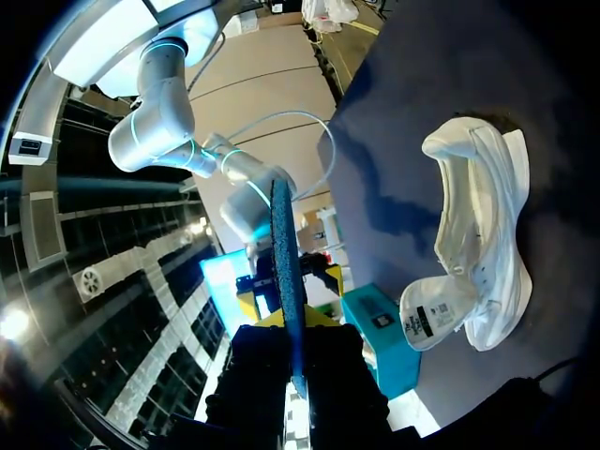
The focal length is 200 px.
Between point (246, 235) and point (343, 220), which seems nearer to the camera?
point (246, 235)

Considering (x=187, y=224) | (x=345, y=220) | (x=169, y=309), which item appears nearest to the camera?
(x=345, y=220)

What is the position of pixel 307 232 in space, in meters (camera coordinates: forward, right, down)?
(1.841, 0.086, 0.032)

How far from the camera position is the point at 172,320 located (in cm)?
380.8

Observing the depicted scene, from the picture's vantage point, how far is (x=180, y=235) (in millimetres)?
5231

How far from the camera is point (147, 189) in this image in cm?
408.4

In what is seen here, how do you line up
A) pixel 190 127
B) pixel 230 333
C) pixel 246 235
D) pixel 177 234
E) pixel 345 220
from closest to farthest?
pixel 190 127, pixel 246 235, pixel 345 220, pixel 230 333, pixel 177 234

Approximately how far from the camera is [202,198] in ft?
6.822

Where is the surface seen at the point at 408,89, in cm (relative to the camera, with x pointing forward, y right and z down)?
(22.7, 17.9, -22.9)

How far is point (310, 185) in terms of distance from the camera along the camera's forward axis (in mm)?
2223

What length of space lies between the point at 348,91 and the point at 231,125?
75.19 inches

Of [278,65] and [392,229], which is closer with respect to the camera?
[392,229]

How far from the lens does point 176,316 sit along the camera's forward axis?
4017 millimetres

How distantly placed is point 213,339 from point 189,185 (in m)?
4.887

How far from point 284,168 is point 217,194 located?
2.656ft

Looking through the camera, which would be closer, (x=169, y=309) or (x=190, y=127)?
(x=190, y=127)

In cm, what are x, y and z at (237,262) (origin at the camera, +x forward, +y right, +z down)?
(153.8, -49.3, 27.0)

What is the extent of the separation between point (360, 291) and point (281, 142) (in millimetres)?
1841

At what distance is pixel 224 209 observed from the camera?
42.3cm

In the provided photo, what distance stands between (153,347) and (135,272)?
1.717 metres

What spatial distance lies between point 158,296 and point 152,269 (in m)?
0.676

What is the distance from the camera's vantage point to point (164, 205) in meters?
4.830

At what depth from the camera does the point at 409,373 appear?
0.405 metres
